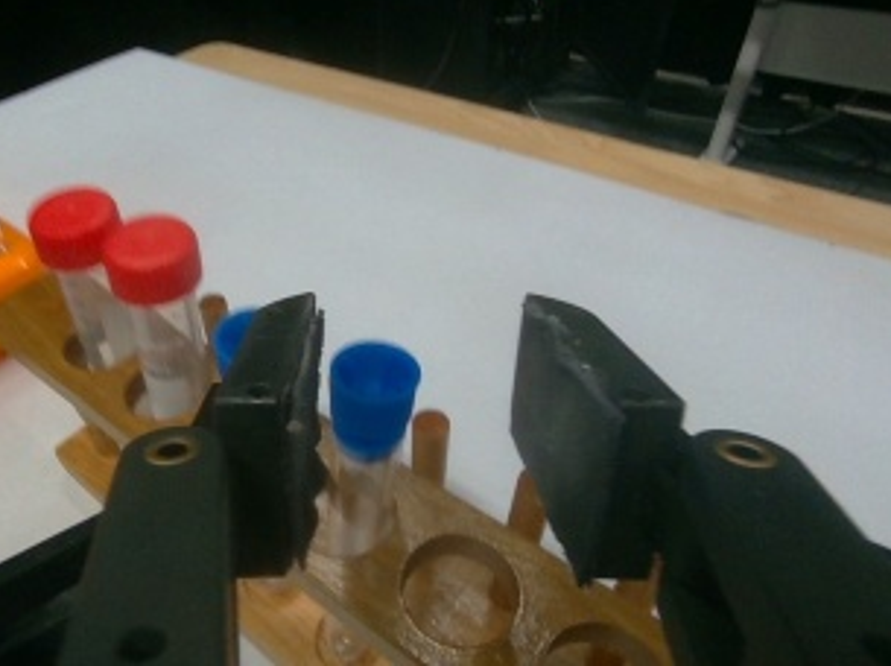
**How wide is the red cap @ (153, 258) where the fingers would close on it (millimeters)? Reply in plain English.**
I'd say 19 millimeters.

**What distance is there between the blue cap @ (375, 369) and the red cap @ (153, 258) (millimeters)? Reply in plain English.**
It comes to 57 millimeters.

